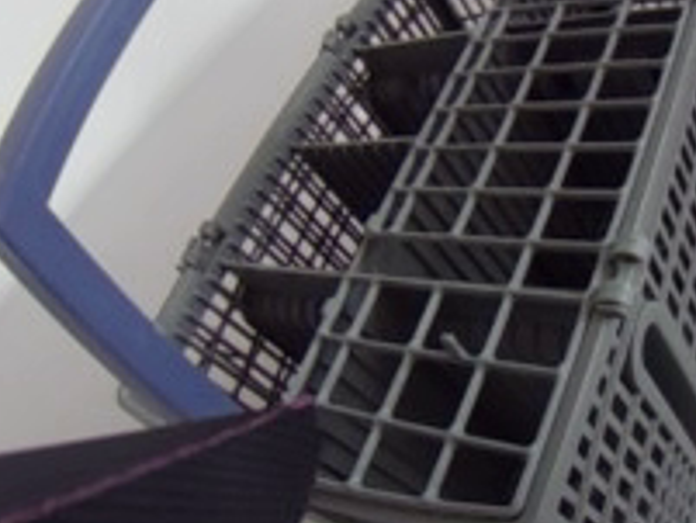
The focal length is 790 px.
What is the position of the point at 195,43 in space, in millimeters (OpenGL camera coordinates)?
(-146, 197, -699)

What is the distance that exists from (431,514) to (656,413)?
0.216ft

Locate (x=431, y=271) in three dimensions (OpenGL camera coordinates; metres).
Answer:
(0.021, -0.003, -0.197)

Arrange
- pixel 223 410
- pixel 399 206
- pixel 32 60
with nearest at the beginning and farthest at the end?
pixel 223 410 → pixel 399 206 → pixel 32 60

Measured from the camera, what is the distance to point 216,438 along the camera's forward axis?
0.083 m

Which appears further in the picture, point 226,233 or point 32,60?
point 32,60

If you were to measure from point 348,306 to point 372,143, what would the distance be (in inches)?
2.92

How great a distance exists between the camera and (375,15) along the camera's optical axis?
0.303 metres

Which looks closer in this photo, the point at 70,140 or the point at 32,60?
the point at 70,140

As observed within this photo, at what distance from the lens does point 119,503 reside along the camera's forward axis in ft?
0.216

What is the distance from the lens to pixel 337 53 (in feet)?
0.963

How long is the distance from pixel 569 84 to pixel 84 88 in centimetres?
12.7

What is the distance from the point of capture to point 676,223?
7.18 inches

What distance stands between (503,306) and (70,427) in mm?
386

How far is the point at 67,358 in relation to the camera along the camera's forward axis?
20.75 inches

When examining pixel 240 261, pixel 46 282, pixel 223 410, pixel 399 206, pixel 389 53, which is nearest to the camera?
pixel 46 282

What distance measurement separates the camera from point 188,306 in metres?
0.253

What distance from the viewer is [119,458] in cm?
7.2

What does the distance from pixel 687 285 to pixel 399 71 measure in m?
0.144

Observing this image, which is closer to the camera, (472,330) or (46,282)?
(46,282)

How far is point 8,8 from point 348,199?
467mm

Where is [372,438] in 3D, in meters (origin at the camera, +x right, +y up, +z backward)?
(0.004, -0.038, -0.166)

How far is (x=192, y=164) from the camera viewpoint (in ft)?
1.915
